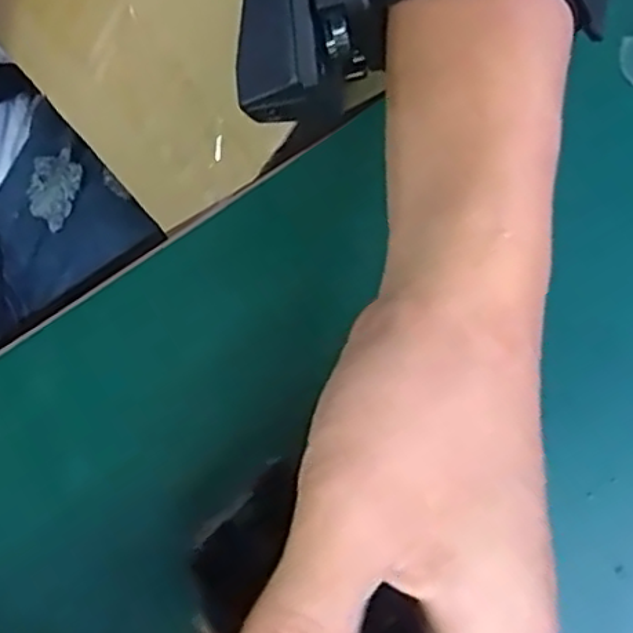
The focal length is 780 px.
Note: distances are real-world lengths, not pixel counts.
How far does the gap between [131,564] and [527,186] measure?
167 mm

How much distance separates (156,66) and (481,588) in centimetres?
25.8

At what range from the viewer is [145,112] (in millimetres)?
347

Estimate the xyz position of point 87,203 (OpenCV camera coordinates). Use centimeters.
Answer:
(-12.7, -6.3, 41.8)

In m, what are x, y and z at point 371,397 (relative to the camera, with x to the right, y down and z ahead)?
(0.012, 0.017, 0.173)

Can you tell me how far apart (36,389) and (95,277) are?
150 millimetres

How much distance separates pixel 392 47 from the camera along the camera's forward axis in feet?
0.72

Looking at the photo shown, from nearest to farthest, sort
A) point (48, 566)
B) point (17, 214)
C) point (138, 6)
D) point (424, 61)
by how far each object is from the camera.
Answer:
1. point (424, 61)
2. point (48, 566)
3. point (138, 6)
4. point (17, 214)

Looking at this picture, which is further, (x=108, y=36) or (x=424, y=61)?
(x=108, y=36)

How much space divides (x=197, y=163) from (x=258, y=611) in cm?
22.5

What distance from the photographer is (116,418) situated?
0.27 meters

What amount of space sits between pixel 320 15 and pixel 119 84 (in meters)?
0.17

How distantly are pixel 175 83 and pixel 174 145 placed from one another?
2.8cm

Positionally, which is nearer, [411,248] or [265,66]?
[411,248]

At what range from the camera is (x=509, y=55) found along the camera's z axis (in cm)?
20.0

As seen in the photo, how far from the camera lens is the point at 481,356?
181 mm

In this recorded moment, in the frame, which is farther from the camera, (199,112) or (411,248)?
(199,112)

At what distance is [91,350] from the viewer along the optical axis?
0.27 m

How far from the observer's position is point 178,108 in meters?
0.34

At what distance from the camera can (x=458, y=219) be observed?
0.19m

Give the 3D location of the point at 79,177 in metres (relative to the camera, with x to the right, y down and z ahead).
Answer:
(-0.133, -0.078, 0.420)

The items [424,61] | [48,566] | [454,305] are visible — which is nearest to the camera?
[454,305]

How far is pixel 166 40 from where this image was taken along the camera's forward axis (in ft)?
1.08
